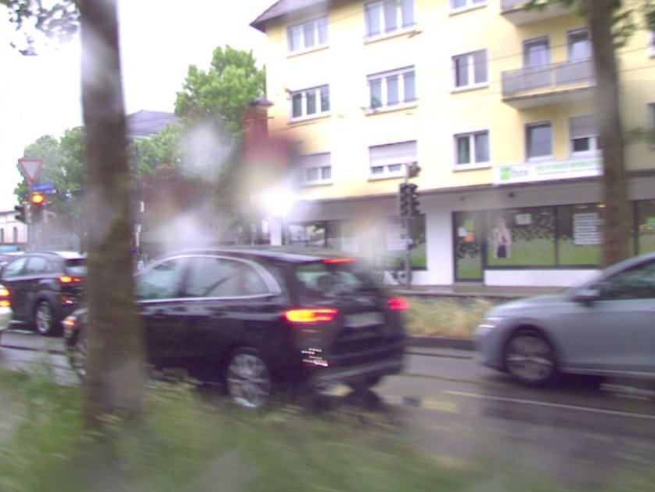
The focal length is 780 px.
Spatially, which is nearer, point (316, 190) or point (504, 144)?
point (504, 144)

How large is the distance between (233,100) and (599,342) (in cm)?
3633

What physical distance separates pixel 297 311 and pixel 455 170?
22.1m

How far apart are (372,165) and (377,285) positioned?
23.8 m

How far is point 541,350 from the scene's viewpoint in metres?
8.19

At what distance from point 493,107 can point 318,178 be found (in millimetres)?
8406

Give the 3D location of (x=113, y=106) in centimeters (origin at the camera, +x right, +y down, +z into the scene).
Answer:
(-130, -82, 472)

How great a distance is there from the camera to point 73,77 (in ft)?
15.7

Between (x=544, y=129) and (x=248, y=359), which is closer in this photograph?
(x=248, y=359)

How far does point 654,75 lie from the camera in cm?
2372

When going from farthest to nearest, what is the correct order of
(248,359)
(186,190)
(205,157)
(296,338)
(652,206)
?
(186,190) > (205,157) > (652,206) > (248,359) > (296,338)

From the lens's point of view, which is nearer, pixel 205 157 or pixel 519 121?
pixel 519 121

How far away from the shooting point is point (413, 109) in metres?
29.4

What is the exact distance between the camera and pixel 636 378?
7496mm

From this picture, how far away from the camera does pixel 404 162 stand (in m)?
29.8

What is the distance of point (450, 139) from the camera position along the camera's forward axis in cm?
2830

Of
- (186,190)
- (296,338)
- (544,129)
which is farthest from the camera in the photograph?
(186,190)

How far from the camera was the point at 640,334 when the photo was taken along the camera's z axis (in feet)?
24.4

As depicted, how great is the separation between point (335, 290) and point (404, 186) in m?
22.5

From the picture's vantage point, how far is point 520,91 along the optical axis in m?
25.0

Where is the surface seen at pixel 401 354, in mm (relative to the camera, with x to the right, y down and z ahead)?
(679, 978, 7239)

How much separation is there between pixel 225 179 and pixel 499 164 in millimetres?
19671

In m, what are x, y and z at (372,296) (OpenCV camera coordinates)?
(0.42, 0.46, 7.27)
